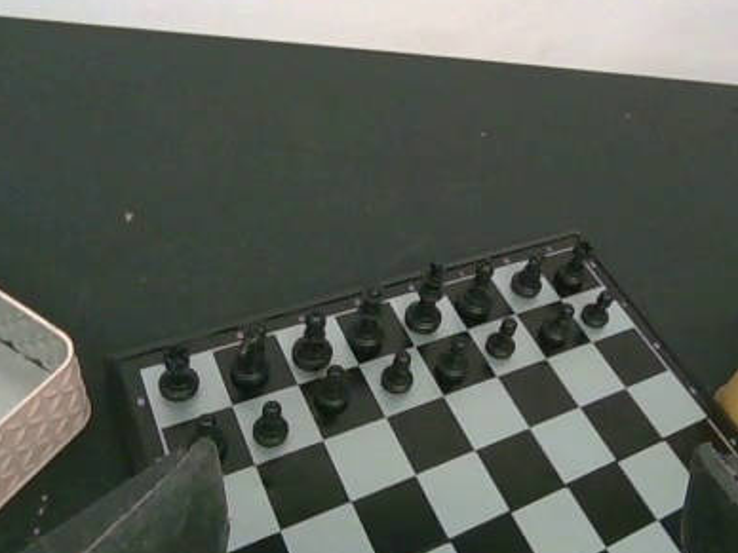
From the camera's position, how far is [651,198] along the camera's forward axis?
0.512m

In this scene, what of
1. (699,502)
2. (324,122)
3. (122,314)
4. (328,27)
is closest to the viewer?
(699,502)

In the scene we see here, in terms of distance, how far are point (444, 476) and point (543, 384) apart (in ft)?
0.246

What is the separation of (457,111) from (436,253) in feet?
0.494

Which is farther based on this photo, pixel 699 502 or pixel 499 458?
pixel 499 458

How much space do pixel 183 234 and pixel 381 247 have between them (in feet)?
0.369

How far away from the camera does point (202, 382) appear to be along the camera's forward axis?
357 millimetres

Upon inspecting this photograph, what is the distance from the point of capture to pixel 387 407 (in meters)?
0.359

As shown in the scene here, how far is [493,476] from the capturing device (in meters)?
0.341

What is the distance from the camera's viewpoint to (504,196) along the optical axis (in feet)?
1.615

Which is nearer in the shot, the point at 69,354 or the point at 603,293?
the point at 69,354

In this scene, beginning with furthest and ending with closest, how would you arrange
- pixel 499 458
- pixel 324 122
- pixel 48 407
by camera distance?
pixel 324 122 → pixel 499 458 → pixel 48 407

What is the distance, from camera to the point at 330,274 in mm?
427

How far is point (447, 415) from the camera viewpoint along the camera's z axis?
35.9 cm

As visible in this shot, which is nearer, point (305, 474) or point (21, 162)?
point (305, 474)

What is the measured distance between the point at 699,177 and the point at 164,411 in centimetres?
41.1

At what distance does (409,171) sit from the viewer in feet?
1.629

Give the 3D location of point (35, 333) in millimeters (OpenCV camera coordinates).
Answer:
(-143, 24, 339)

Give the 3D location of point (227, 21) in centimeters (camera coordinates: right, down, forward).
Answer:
(-11.0, -19.9, 58.6)

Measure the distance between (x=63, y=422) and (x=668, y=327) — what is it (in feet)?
1.065

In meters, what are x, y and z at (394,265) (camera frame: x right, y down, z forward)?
(0.016, -0.007, 0.439)

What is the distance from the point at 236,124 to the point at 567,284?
0.244m

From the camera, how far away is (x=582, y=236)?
1.560 ft
